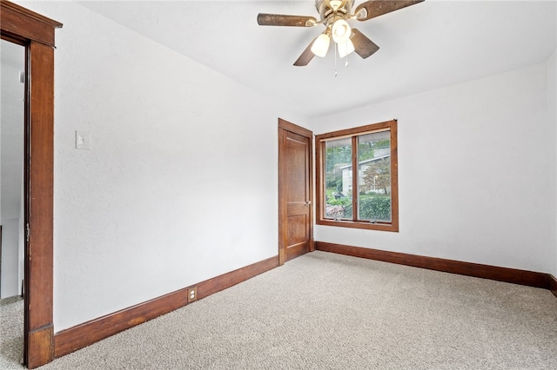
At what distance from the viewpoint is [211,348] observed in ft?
5.49

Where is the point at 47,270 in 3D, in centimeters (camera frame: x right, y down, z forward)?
(-152, 56, 157)

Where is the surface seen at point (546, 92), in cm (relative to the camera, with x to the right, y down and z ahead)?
(301, -104, 269)

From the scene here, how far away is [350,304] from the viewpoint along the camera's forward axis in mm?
2336

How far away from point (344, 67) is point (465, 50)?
1164mm

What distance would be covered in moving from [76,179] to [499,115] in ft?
14.4

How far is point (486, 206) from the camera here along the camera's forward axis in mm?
2988

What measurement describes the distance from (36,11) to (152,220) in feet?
5.36

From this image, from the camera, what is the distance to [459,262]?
10.3ft

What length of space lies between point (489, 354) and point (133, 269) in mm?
2691

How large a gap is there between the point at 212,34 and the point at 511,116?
3.48 metres

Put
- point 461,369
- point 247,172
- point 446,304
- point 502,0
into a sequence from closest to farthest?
1. point 461,369
2. point 502,0
3. point 446,304
4. point 247,172

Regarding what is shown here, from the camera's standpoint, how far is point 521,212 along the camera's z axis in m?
2.79

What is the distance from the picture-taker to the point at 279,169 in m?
3.68

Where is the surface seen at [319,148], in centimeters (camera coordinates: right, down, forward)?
(78, -70, 453)

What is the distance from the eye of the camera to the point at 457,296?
2.49m

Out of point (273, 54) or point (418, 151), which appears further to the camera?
point (418, 151)

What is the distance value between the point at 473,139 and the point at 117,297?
167 inches

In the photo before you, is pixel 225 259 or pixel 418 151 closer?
pixel 225 259

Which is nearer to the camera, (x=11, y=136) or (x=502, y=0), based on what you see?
(x=502, y=0)

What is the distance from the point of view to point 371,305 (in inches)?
91.1

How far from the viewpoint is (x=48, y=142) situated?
1.60 metres

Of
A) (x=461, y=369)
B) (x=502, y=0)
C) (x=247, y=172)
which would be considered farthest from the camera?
(x=247, y=172)
